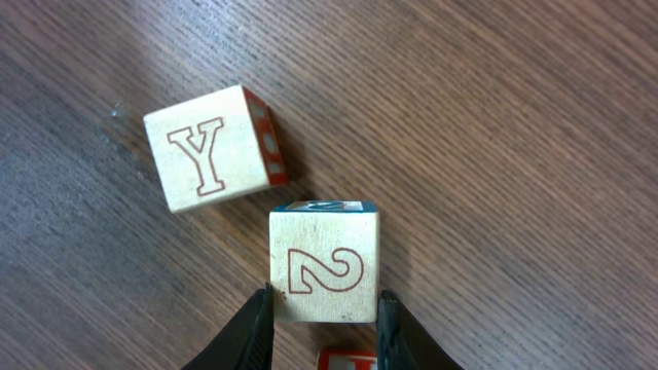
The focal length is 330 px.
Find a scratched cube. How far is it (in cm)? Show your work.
Pixel: (323, 230)
Opposite edges: (270, 261), (378, 261)
Size in the image = 378 - 270 = 108 px
Actual size ≈ 2.9 cm
Depth = focal length · actual size / size in the image = 330 · 2.9 / 108 = 8.9 cm
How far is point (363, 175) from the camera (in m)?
0.119
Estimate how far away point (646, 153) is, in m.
0.112
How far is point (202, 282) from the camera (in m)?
0.126
